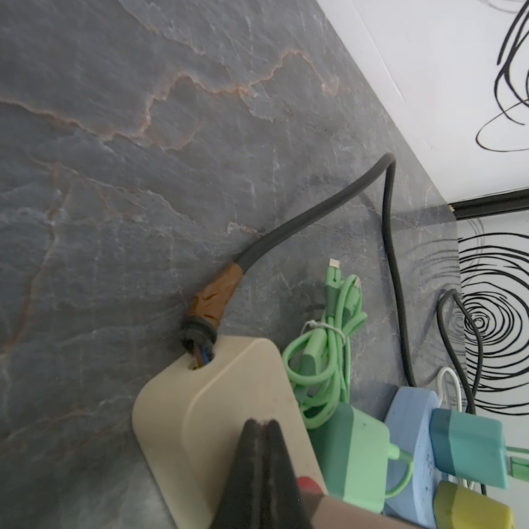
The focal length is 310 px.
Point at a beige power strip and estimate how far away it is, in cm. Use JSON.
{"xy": [192, 410], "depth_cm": 8.4}
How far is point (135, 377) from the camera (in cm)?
10.2
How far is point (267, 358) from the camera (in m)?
0.108
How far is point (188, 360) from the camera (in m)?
0.106
